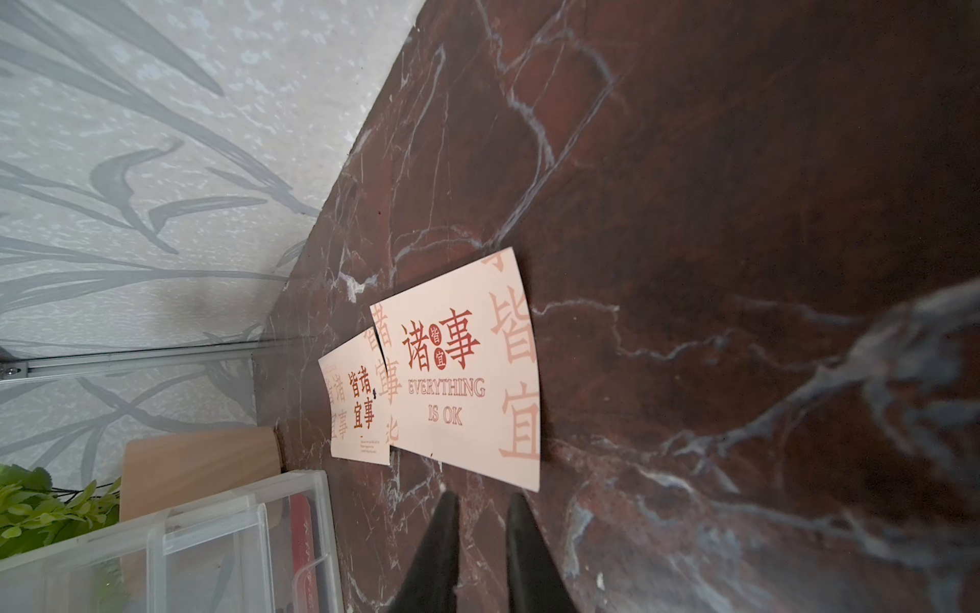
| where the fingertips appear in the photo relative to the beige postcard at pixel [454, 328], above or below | below |
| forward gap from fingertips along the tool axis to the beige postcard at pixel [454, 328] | 10 cm |
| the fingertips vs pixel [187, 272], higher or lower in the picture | lower |
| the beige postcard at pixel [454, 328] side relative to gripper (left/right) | left |
